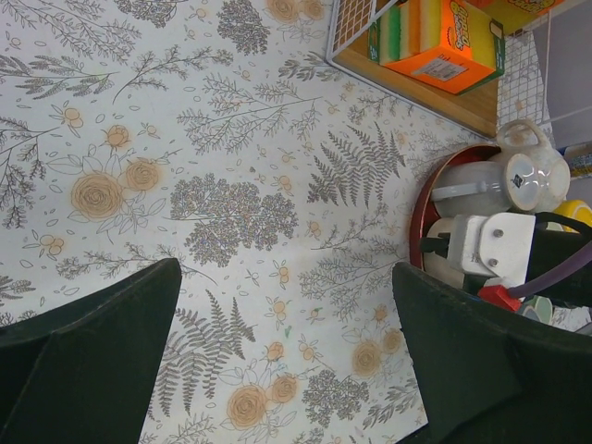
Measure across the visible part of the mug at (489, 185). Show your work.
True span ≈ 12.3 cm
Endpoints: (432, 191), (539, 181)
Span in the image = √((539 - 432)² + (191 - 181)²) = 107 px
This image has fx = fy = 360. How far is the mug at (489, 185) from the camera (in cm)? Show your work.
Depth = focal length · true span / span in the image = 360 · 12.3 / 107 = 41.4 cm
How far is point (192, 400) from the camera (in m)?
0.326
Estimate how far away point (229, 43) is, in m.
0.372
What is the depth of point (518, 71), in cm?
60.2
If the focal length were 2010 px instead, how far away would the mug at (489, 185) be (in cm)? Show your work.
Depth = focal length · true span / span in the image = 2010 · 12.3 / 107 = 231.1 cm
